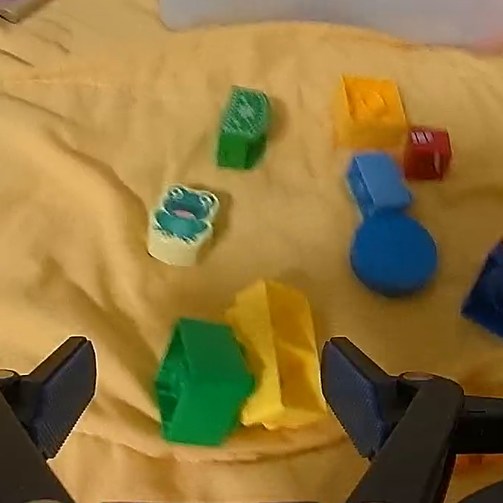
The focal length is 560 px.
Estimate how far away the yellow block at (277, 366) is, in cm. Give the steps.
Actual span ~ 5.3 cm
Endpoints: (264, 281), (287, 432)
Span in the image = sqrt((287 - 264)**2 + (432 - 281)**2) = 153 px
Distance = focal length * actual span / span in the image = 560 * 5.3 / 153 = 19.4 cm
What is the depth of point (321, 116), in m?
0.285
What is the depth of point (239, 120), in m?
0.250
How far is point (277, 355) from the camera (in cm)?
17.5
